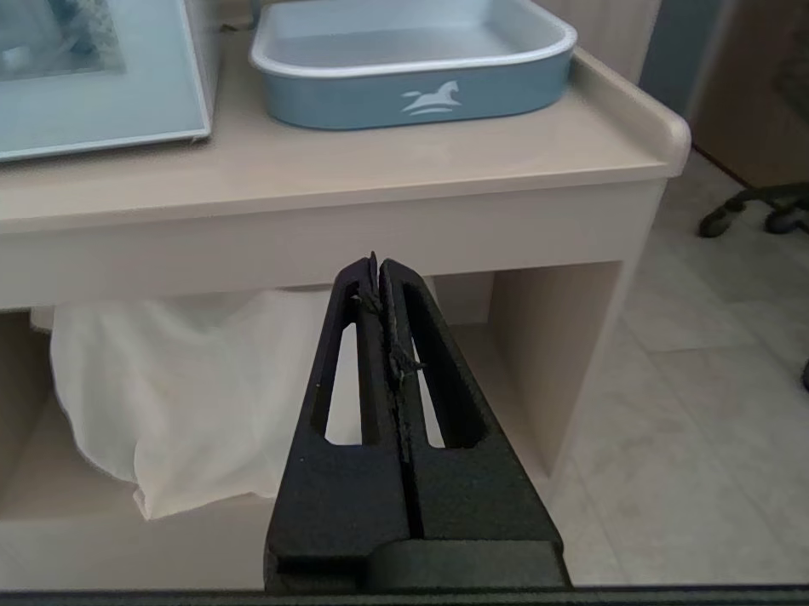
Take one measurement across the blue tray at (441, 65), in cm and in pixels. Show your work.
True span ≈ 31.9 cm
Opposite edges: (253, 65), (570, 65)
Span in pixels = 570 - 253 = 317 px
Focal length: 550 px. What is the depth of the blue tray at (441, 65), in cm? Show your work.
Depth = focal length · true span / span in pixels = 550 · 31.9 / 317 = 55.3 cm
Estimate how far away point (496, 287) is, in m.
0.954
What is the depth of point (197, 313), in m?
0.681
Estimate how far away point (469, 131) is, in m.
0.537
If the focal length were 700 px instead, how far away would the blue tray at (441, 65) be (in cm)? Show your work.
Depth = focal length · true span / span in pixels = 700 · 31.9 / 317 = 70.4 cm
